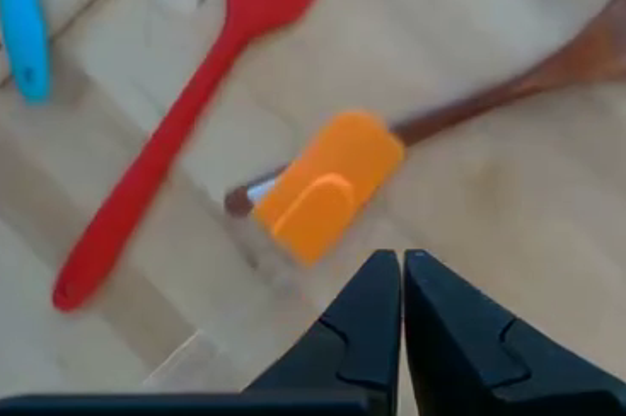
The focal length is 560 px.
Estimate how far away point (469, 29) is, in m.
0.221
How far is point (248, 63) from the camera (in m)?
0.234
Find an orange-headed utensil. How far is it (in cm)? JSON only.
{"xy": [323, 188], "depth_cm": 21.2}
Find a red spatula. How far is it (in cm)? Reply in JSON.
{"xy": [198, 96], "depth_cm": 23.5}
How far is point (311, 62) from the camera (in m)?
0.230
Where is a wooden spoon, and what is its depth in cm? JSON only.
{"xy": [616, 34], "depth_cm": 20.5}
